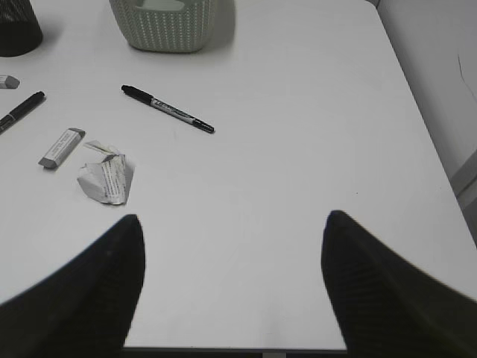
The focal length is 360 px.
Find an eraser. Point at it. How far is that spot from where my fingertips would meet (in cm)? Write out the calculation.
Where the fingertips would meet: at (236, 241), depth ≈ 12.1 cm
Eraser: at (60, 146), depth ≈ 40.9 cm
Forward = object depth − fingertip depth = 40.9 − 12.1 = 28.8 cm
Right of the fingertips ≈ -19.8 cm
Down from the fingertips ≈ -4.6 cm
Total distance = √(forward² + right² + down²) = √(28.8² + (-19.8)² + (-4.6)²) = 35.3 cm
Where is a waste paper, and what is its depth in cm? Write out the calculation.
Pixel: (107, 180)
Edges: (80, 168), (131, 180)
Size in pixels = √((131 − 80)² + (180 − 168)²) = 52 px
Actual size ≈ 5.2 cm
Depth = focal length × actual size ÷ size in pixels = 360 × 5.2 ÷ 52 = 36.0 cm
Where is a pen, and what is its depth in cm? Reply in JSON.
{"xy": [168, 109], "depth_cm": 46.0}
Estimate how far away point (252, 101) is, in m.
0.49
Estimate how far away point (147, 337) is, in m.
0.31
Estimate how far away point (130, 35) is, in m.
0.51
